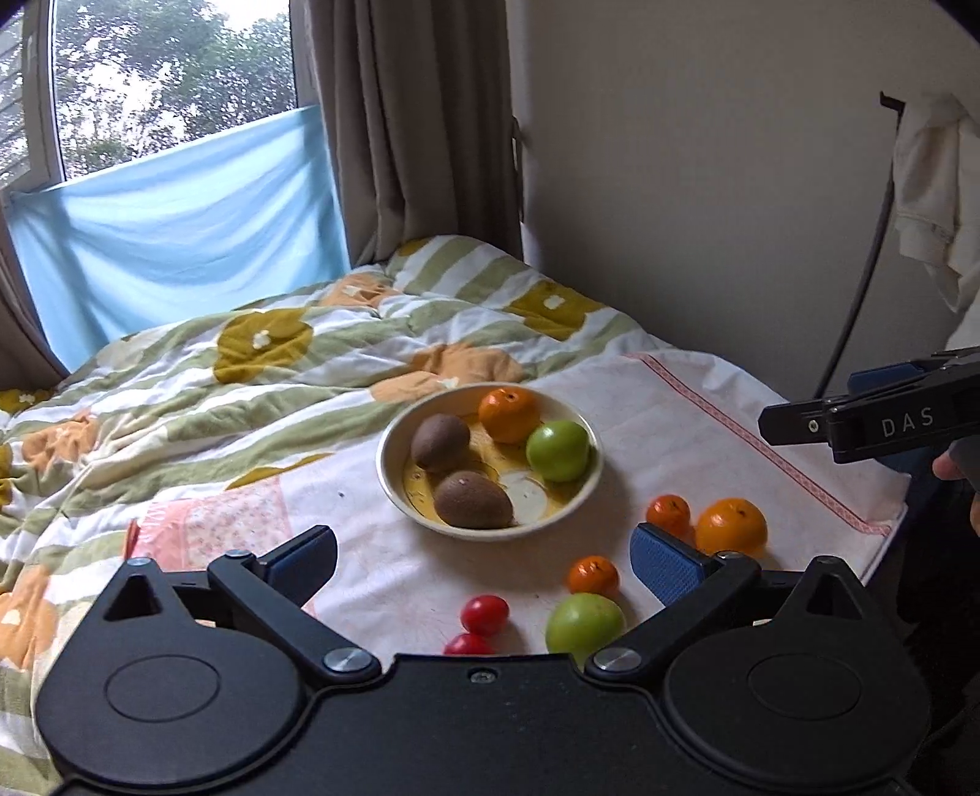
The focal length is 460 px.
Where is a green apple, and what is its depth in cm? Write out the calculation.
Location: (556, 450)
Edge pixels: (526, 459), (593, 445)
Apparent size = sqrt((593 - 526)^2 + (459 - 445)^2) = 68 px
True size ≈ 5.7 cm
Distance from the camera = focal length * true size / apparent size = 460 * 5.7 / 68 = 38.6 cm
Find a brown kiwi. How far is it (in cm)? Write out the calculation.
Location: (438, 441)
Edge pixels: (422, 468), (458, 417)
Apparent size = sqrt((458 - 422)^2 + (468 - 417)^2) = 62 px
True size ≈ 5.8 cm
Distance from the camera = focal length * true size / apparent size = 460 * 5.8 / 62 = 43.0 cm
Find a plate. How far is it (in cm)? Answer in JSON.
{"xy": [392, 471], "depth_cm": 39.5}
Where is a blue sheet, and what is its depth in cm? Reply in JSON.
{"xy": [171, 245], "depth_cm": 114.2}
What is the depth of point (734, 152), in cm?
72.6
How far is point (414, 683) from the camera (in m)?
0.06
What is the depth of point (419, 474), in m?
0.41
